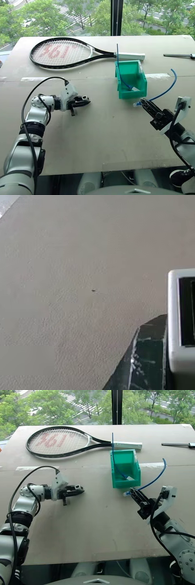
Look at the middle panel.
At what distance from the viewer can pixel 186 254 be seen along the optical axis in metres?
0.117

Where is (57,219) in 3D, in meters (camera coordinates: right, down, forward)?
(-0.014, -0.028, 0.142)

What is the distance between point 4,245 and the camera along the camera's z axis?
138mm

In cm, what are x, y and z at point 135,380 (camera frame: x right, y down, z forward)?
(0.7, 1.6, 6.5)

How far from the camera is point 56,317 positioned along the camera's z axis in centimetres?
11.2

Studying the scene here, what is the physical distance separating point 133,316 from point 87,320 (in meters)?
0.014

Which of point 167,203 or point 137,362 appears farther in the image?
point 167,203

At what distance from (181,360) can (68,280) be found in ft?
0.207

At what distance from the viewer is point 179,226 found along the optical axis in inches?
4.96

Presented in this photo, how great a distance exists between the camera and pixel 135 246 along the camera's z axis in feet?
0.407

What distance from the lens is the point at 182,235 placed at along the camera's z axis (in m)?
0.123

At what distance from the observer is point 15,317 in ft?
0.380

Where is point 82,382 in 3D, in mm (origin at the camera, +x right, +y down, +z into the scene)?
(-4, 24, 97)

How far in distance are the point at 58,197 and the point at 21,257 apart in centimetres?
3.4

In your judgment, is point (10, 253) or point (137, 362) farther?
point (10, 253)

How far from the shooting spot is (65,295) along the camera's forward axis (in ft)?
0.384

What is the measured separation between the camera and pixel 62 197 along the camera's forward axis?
15.0 cm

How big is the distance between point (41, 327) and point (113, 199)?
60mm

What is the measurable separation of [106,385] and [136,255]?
0.207ft

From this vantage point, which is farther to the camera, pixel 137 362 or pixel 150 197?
pixel 150 197

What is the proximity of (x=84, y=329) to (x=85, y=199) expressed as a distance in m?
0.062
